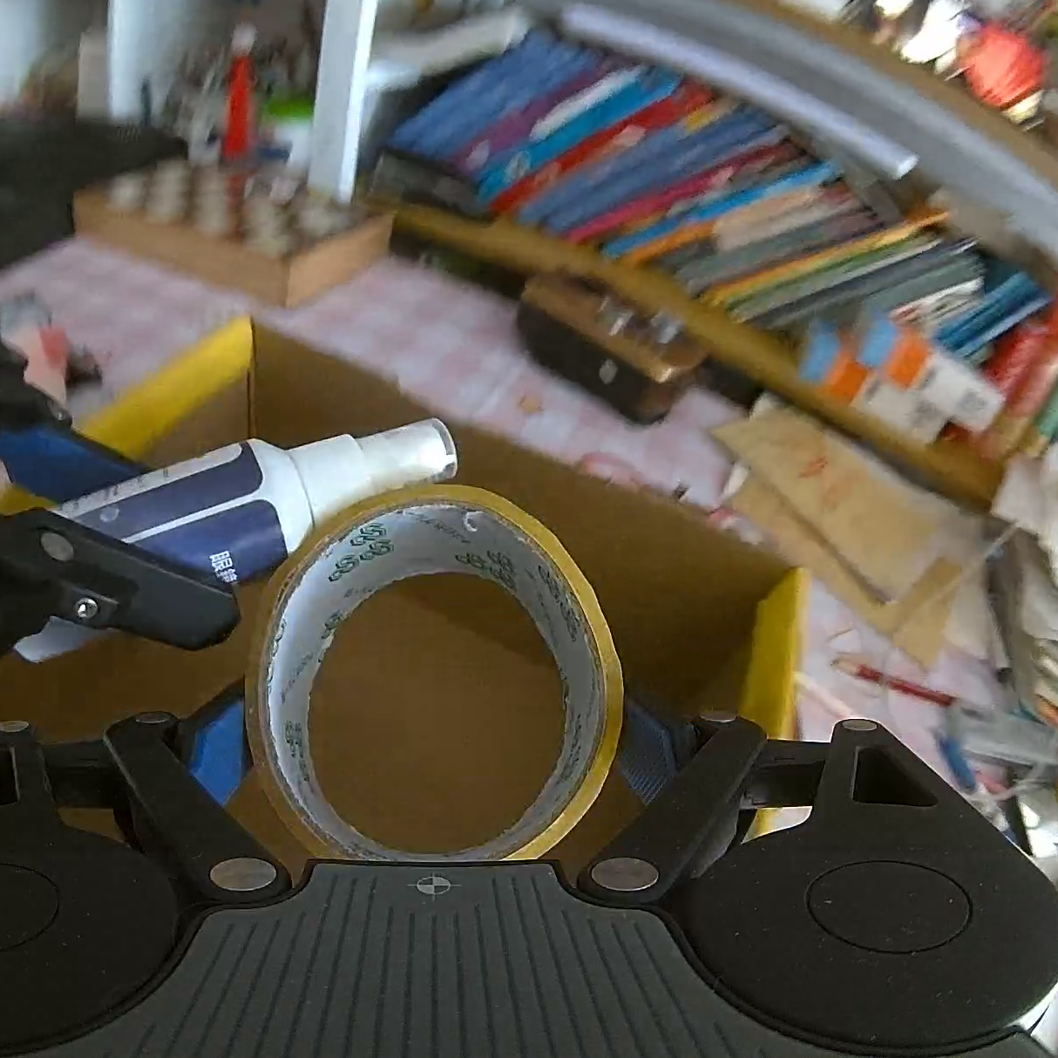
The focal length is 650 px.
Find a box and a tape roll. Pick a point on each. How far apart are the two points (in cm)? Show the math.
Box: pixel (436, 706), depth ≈ 27.4 cm
Tape roll: pixel (441, 528), depth ≈ 13.9 cm
Gap in the image plane ≈ 7.7 cm
Depth gap = 27.4 − 13.9 = 13.5 cm
Total distance = √(gap in the image plane² + depth gap²) = √(7.7² + 13.5²) = 15.5 cm
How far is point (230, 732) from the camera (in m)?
0.110
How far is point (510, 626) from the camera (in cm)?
29.0
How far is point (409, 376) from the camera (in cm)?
43.5
